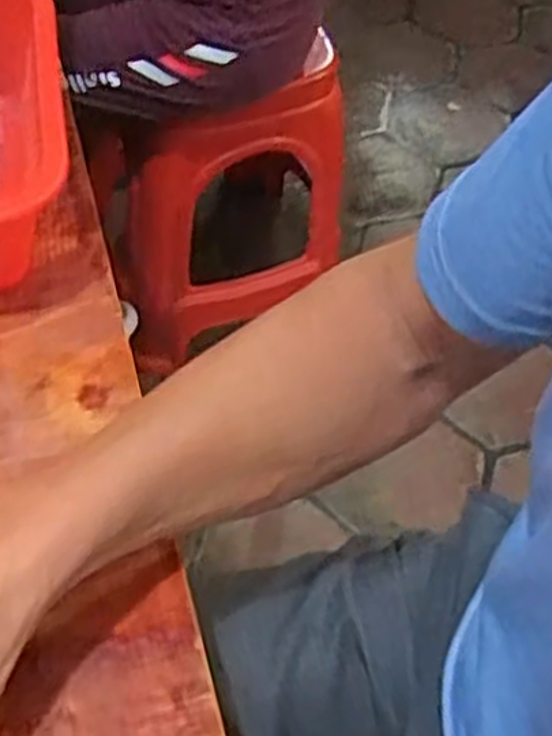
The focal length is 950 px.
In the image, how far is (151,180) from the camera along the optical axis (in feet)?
3.747

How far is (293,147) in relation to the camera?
1157 millimetres

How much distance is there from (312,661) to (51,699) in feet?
0.531

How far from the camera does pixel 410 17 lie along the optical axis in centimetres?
193.0

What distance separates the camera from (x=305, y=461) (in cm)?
44.5

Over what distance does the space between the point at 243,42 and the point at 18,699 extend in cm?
71.4

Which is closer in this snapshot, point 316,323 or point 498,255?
point 498,255

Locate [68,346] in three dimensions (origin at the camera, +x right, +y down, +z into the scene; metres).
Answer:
(-0.119, -0.012, 0.537)

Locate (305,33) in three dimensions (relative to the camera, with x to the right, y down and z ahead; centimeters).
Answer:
(3.3, -36.9, 102.3)

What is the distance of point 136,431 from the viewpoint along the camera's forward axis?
0.407 meters

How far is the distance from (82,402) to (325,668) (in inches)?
7.67

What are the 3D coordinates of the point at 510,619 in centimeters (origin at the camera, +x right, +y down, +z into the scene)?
(9.2, 9.8, 39.9)

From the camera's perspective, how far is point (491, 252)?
39.1cm

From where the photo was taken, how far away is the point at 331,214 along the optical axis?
1.286 m

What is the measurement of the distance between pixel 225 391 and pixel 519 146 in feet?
0.527

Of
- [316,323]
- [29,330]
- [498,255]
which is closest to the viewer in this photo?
[498,255]

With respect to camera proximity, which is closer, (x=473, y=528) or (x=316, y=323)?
(x=316, y=323)

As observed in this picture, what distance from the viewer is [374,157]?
164.7 centimetres

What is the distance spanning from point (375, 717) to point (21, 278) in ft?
1.034

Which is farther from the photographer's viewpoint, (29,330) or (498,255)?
(29,330)

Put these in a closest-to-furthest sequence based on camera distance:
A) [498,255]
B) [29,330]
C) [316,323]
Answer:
1. [498,255]
2. [316,323]
3. [29,330]

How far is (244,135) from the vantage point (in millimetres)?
1088
